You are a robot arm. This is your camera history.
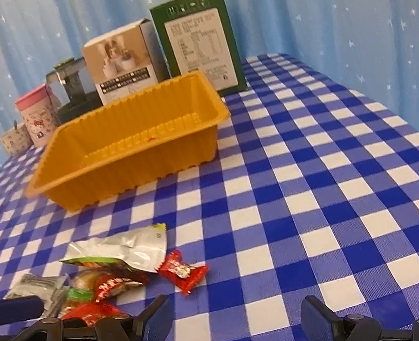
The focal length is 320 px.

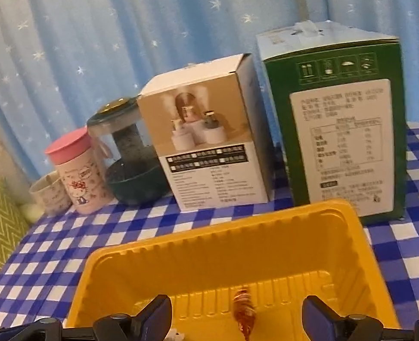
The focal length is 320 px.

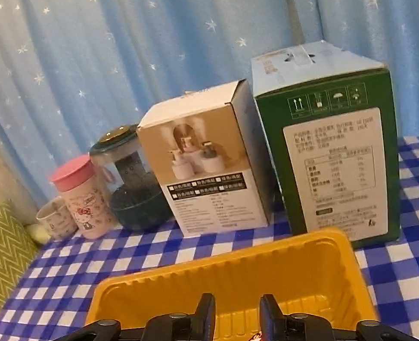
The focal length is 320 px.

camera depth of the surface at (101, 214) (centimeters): 57
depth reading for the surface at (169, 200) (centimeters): 46
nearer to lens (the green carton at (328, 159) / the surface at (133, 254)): green carton at (328, 159)
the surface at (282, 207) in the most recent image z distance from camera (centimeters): 46
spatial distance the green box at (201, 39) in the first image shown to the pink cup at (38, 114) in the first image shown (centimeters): 45
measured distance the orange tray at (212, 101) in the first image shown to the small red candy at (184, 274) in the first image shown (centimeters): 24
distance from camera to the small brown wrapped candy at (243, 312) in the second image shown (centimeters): 27
